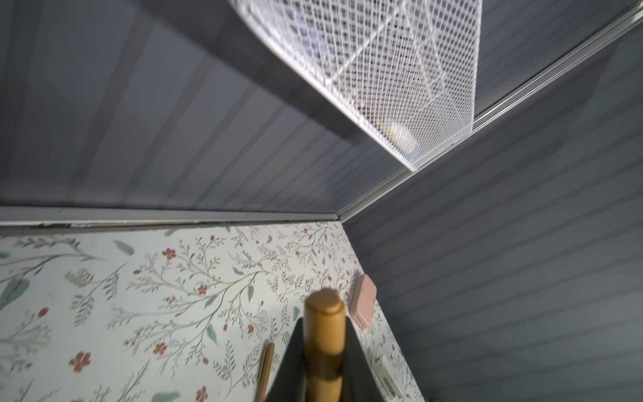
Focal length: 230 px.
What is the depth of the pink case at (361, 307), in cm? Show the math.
Physical span ~ 15.7 cm
Endpoints: (358, 326), (367, 275)
Span in pixels = sqrt((367 - 358)**2 + (326 - 275)**2) = 52 px
Depth = focal length * physical span / span in pixels = 230 * 15.7 / 52 = 69.4 cm
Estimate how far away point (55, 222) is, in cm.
28.0
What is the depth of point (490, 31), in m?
0.397
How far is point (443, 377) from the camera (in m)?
0.713
